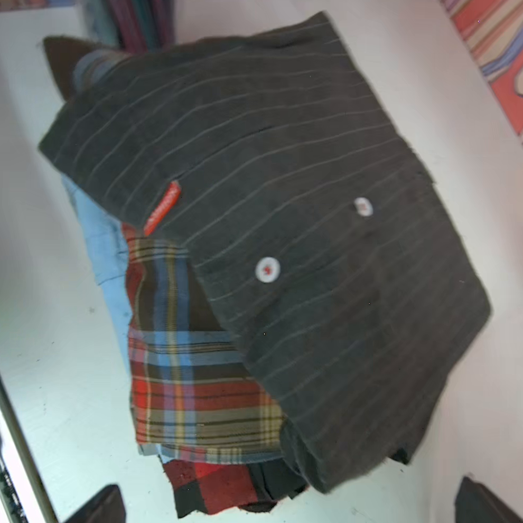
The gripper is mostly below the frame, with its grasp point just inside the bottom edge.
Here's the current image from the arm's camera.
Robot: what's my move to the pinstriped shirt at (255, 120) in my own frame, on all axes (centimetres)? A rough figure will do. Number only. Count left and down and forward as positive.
(+3, -8, +16)
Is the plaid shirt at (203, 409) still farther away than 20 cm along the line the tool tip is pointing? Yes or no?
No.
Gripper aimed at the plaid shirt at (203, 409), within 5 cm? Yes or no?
No.
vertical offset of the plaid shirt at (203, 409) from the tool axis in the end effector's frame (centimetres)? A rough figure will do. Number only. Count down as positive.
+6
